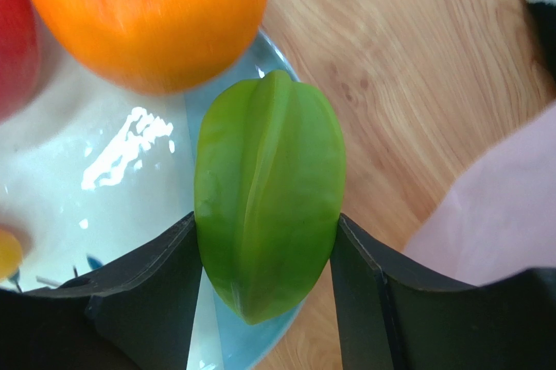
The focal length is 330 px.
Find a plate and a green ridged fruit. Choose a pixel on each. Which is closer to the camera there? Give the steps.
Plate: pixel (117, 154), depth ≈ 14.7 cm
Green ridged fruit: pixel (270, 154), depth ≈ 10.5 cm
Depths: 10.5 < 14.7
Closer to the camera: green ridged fruit
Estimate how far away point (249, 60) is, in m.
0.154
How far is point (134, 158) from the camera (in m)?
0.149
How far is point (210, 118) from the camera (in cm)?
12.0
